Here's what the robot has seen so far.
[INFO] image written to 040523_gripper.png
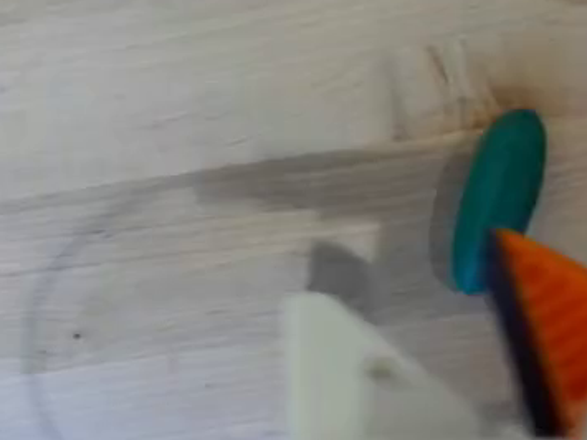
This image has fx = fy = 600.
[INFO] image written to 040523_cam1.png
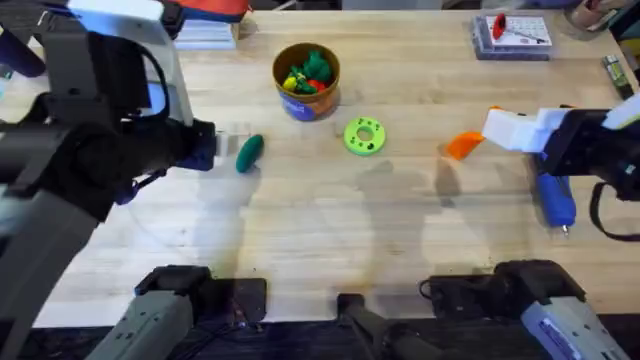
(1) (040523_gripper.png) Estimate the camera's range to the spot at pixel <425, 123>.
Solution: 0.305 metres
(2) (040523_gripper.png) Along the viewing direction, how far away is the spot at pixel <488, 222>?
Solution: 0.277 metres
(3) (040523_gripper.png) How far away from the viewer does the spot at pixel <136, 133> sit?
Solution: 0.316 metres
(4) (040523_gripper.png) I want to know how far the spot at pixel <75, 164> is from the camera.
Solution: 0.318 metres
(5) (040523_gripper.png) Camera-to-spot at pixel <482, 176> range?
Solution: 0.281 metres
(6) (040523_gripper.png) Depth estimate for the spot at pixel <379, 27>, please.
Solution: 0.307 metres
